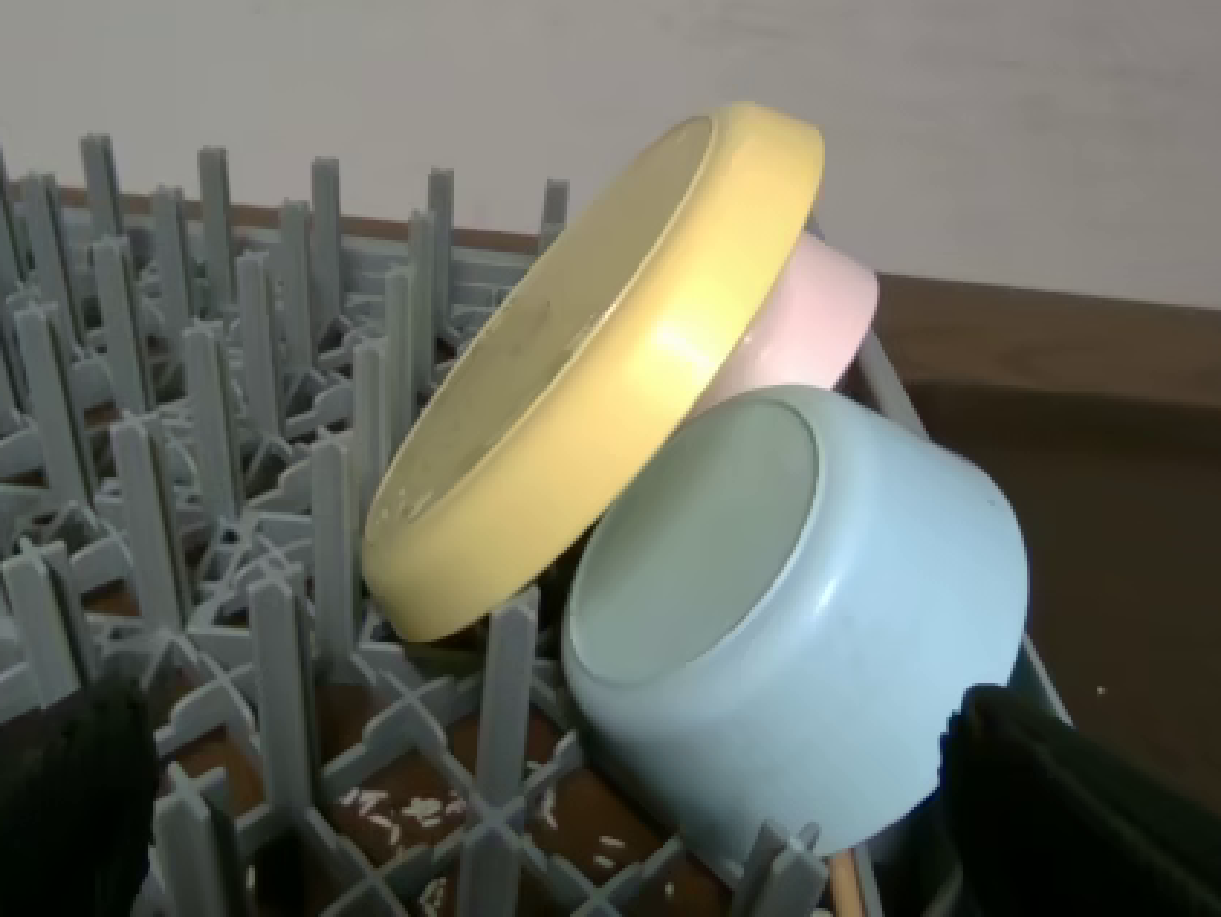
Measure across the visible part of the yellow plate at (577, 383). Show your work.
True span ≈ 15.7 cm
Edge pixels: (388, 616), (788, 117)
Span in pixels = √((788 - 388)² + (616 - 117)²) = 640 px
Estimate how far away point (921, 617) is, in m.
0.19
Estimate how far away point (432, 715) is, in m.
0.28
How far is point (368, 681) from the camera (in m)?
0.28
